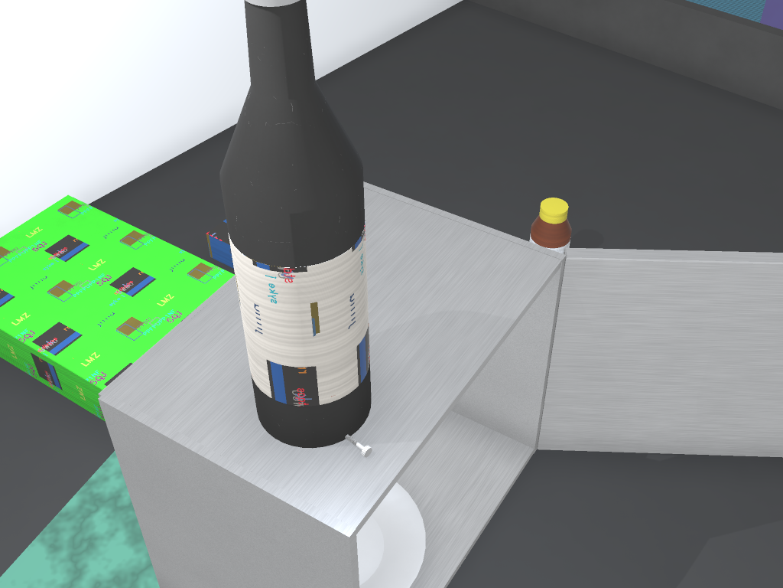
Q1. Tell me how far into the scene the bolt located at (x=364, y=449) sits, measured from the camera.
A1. 0.583 m

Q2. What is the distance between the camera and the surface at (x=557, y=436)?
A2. 0.873 m

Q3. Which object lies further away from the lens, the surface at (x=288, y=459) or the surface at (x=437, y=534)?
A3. the surface at (x=437, y=534)

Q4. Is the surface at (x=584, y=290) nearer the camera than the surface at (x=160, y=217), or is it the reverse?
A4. the surface at (x=584, y=290)

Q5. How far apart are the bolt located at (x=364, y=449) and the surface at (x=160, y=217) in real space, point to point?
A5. 0.675 m

